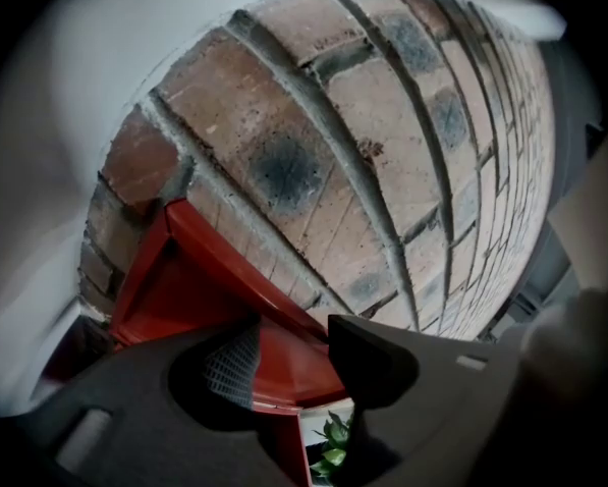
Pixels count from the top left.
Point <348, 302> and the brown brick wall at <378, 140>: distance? About 12.4 centimeters.
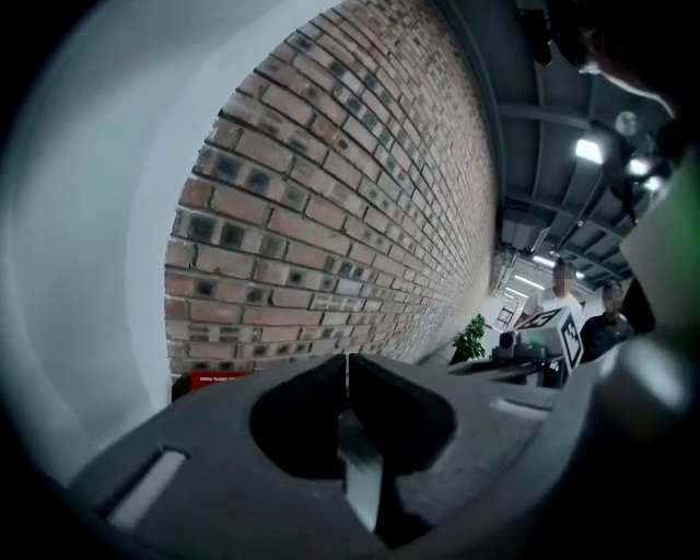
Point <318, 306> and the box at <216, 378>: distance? About 34.9 centimeters.
